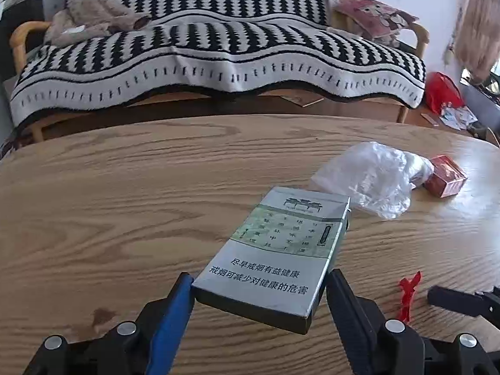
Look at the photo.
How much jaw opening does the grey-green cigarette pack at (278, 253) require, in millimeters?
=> Approximately 52 millimeters.
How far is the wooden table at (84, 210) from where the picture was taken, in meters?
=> The depth is 0.227 meters.
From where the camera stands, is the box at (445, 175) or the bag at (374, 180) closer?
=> The bag sits closer.
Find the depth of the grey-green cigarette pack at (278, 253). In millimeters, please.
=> I'd say 123 millimeters.
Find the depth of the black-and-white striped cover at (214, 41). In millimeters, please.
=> It's 681 millimeters away.
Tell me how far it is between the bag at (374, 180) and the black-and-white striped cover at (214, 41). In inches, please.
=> Around 27.6 inches.
